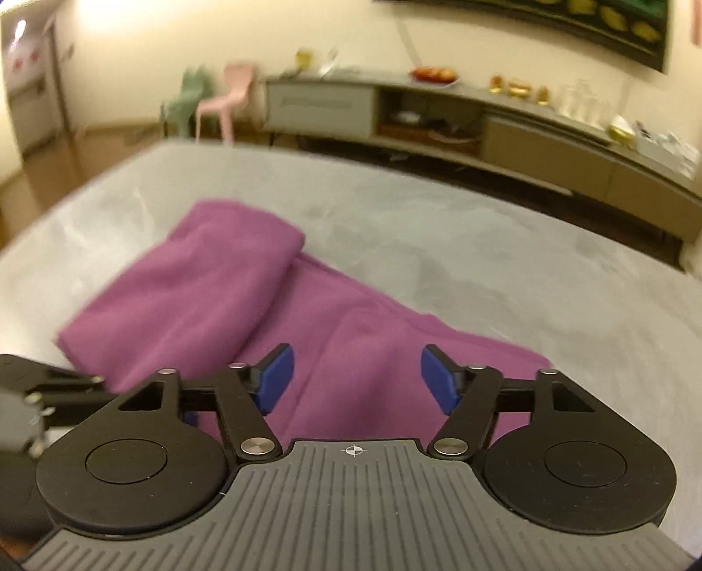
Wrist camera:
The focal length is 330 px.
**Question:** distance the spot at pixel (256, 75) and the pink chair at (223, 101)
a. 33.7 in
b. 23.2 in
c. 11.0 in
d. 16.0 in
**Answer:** c. 11.0 in

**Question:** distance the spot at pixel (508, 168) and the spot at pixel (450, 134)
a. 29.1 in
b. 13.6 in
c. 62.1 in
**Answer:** b. 13.6 in

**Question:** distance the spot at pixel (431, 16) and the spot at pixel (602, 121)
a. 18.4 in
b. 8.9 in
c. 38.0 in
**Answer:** c. 38.0 in

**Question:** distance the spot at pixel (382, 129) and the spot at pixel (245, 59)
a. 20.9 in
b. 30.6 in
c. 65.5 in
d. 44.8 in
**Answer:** d. 44.8 in

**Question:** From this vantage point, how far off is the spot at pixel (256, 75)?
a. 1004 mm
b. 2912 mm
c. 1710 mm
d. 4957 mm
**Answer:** c. 1710 mm

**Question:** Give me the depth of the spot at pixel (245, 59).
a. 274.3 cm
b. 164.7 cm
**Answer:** b. 164.7 cm

